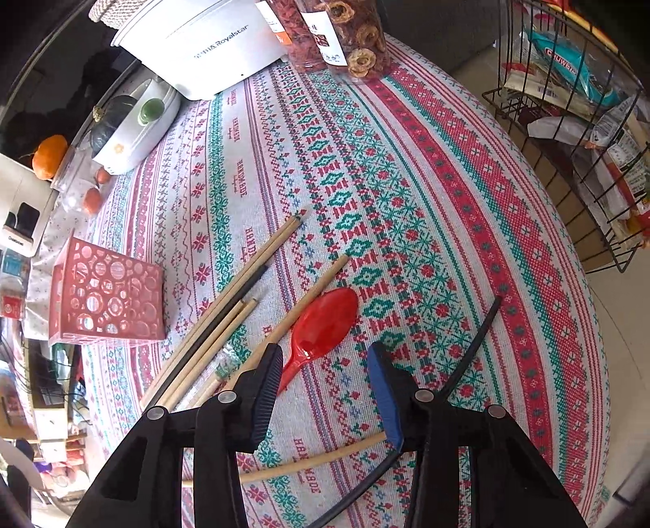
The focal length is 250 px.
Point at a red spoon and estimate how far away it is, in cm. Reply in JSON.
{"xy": [321, 321], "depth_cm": 12.9}
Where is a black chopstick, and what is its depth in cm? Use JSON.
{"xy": [467, 358], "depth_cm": 10.5}
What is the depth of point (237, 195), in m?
0.177
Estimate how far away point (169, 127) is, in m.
0.256
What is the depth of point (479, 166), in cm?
11.8
